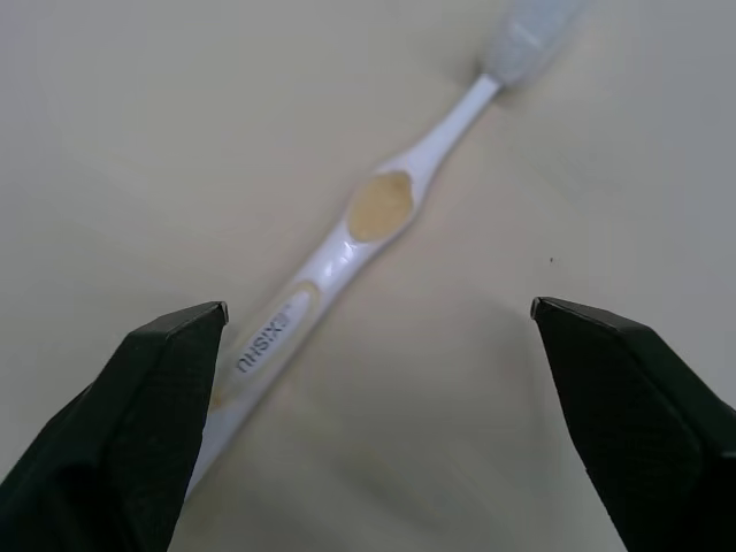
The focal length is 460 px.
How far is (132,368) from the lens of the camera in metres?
0.06

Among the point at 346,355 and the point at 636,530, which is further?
the point at 346,355

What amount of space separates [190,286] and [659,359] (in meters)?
0.10

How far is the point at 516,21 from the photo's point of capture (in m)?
0.13

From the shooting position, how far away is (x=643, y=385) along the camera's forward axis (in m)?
0.07

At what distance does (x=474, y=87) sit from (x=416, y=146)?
0.02 metres

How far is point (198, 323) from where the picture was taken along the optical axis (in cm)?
8.3

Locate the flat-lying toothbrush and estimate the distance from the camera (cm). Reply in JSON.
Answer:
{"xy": [358, 236], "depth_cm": 11.4}

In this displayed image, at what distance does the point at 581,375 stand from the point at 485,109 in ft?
0.25

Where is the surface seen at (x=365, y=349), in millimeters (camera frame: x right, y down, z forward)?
(1, 19, 111)

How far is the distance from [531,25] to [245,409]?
0.13m

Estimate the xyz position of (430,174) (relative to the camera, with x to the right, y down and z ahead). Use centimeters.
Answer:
(1.9, -2.6, 11.9)

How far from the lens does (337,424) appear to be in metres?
0.11

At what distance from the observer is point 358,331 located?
11.2 cm

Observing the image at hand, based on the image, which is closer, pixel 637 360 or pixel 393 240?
pixel 637 360

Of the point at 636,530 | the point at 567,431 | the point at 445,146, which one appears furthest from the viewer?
the point at 445,146

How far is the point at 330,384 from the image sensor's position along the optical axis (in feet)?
0.36

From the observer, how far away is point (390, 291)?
0.374ft
